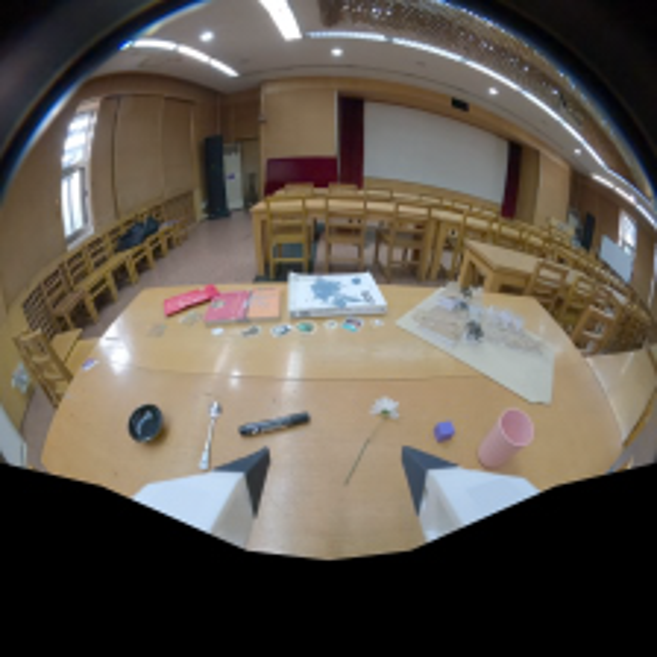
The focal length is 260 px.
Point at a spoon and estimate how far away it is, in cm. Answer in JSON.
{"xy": [209, 435], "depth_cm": 42.6}
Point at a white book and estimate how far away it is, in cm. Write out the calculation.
Position in the image: (335, 294)
Edges: (288, 296), (382, 296)
Span in pixels = 382 - 288 = 94 px
Real span ≈ 28.9 cm
Distance from the camera = focal length · real span / span in pixels = 260 · 28.9 / 94 = 79.9 cm
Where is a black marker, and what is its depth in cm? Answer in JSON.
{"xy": [274, 423], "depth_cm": 44.7}
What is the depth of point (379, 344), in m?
0.650
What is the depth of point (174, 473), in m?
0.348
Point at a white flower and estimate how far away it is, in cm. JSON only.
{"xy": [382, 409], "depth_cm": 48.7}
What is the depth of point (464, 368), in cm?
58.5
